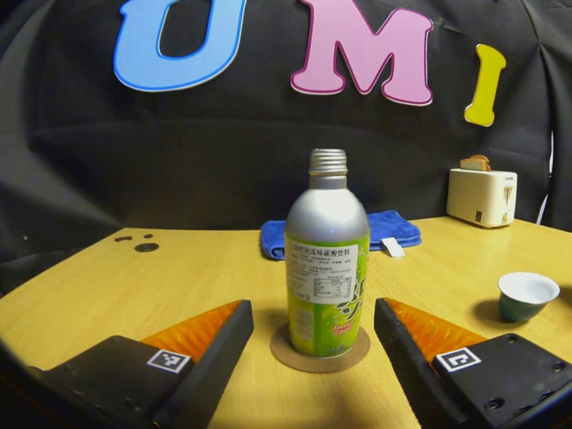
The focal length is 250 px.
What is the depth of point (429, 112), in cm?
55.8
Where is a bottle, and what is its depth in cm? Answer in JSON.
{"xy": [326, 271], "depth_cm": 15.1}
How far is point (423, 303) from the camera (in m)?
0.26
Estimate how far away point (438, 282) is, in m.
0.30
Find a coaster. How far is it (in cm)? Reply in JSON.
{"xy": [319, 356], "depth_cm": 16.4}
